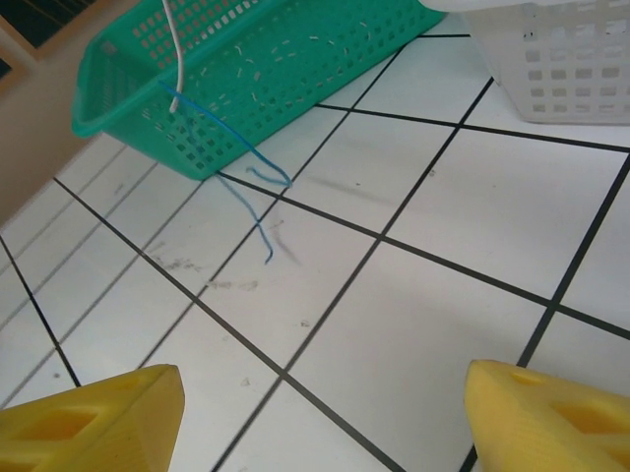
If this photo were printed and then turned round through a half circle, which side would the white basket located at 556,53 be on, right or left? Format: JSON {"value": "left"}
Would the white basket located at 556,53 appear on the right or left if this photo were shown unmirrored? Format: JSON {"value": "right"}
